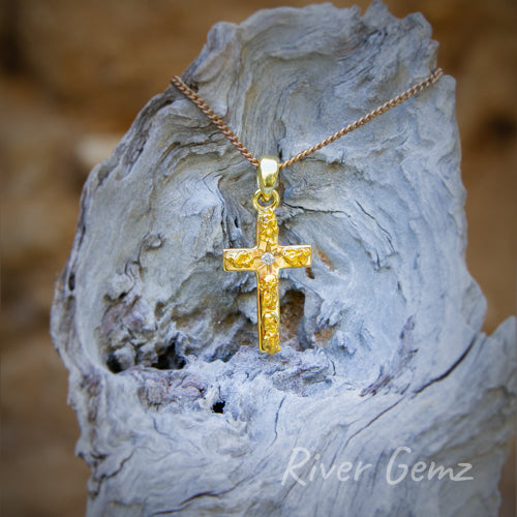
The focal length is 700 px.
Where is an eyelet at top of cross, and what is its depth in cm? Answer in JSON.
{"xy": [267, 184], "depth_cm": 9.9}
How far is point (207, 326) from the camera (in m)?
0.099
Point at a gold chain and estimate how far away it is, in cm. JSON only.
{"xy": [326, 141], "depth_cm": 10.0}
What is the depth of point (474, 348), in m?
0.086
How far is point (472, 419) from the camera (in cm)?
8.3
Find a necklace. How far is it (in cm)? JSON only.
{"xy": [266, 215], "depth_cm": 10.0}
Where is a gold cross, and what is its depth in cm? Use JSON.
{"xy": [268, 269], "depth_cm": 10.0}
